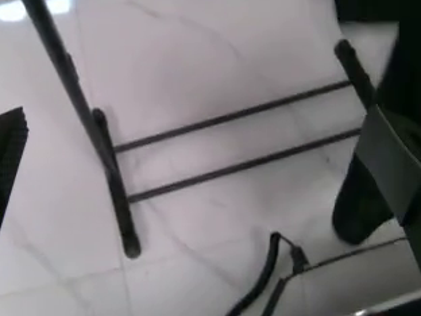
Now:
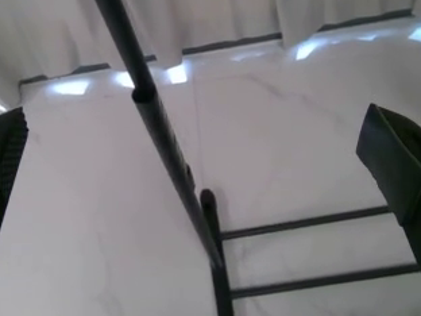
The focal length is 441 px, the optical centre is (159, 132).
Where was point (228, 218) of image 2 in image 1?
[119, 132]
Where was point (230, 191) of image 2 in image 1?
[118, 108]
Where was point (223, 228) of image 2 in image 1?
[115, 143]
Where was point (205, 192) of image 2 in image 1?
[96, 111]
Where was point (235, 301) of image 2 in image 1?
[132, 206]
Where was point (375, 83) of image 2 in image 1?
[244, 2]
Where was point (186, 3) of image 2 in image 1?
out of view
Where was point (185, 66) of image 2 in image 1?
out of view
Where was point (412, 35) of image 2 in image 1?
out of view
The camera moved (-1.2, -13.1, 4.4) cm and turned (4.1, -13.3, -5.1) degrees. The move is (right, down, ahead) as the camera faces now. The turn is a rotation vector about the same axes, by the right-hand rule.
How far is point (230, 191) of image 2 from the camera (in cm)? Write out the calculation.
Match in image 1: (118, 108)
Lens distortion: small
With the camera's turn undone = (118, 108) rotated by (-4.1, 13.3, 5.1) degrees = (222, 141)
Shift in y = 141 - 191 = -50 px
Pixels from centre = 141 - 132 = 9 px
Depth = (focal length · move down - pixels from centre · move ahead) / shift = (441 · (-13.1) - 9 · 4.4) / (-50) = (-5777.1 - 39.6) / (-50) = -5816.7 / (-50) = 116.3 cm
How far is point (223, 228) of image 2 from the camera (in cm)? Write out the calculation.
Match in image 1: (115, 143)
Lens distortion: small
With the camera's turn undone = (115, 143) rotated by (-4.1, 13.3, 5.1) degrees = (216, 175)
Shift in y = 175 - 228 = -53 px
Pixels from centre = 175 - 132 = 43 px
Depth = (focal length · move down - pixels from centre · move ahead) / shift = (441 · (-13.1) - 43 · 4.4) / (-53) = (-5777.1 - 189.2) / (-53) = -5966.3 / (-53) = 112.6 cm
